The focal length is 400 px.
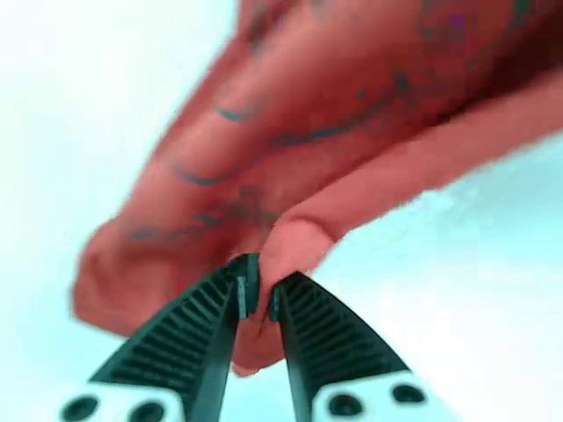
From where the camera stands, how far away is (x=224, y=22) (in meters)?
0.17

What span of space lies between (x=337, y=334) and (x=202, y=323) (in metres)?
0.03

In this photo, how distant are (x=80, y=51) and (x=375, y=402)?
19.2 cm

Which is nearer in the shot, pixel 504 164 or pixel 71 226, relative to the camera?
pixel 504 164

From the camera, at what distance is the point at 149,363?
8.5cm

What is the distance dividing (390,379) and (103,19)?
186 mm

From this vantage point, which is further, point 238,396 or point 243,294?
point 238,396

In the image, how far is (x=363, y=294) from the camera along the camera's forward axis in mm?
198

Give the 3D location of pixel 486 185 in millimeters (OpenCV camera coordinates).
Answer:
(89, -12, 173)

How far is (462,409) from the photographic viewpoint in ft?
0.68

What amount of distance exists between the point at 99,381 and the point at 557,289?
0.19 metres

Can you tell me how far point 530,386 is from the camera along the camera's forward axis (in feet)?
0.65

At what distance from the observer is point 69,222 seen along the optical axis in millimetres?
217

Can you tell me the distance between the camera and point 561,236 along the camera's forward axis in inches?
6.86

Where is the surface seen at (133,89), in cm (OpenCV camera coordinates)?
(-7.0, -5.8, 18.8)

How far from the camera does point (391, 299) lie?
0.20m

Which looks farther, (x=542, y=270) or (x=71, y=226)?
(x=71, y=226)
